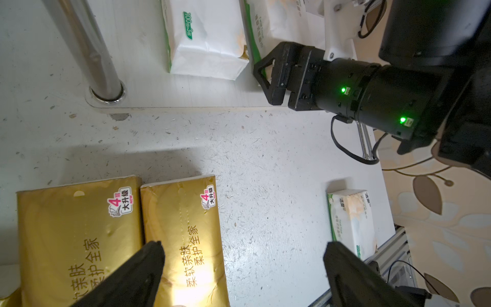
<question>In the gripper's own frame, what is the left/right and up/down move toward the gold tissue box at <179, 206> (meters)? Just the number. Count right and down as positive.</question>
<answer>-0.072, 0.047</answer>
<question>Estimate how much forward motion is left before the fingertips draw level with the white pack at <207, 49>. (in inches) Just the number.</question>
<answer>5.8</answer>
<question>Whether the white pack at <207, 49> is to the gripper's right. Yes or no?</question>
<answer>no</answer>
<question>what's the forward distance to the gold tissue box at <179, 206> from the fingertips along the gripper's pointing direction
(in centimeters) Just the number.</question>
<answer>8.2</answer>
